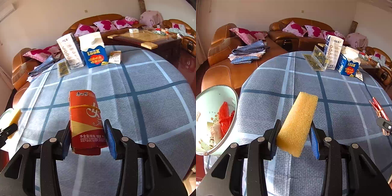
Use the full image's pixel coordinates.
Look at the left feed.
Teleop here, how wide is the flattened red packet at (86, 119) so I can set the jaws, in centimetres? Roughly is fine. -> 4 centimetres
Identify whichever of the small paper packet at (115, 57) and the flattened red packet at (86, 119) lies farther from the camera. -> the small paper packet
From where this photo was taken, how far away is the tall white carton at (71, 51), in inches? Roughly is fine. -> 11 inches
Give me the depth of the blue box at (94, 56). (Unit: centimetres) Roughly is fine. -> 27 centimetres
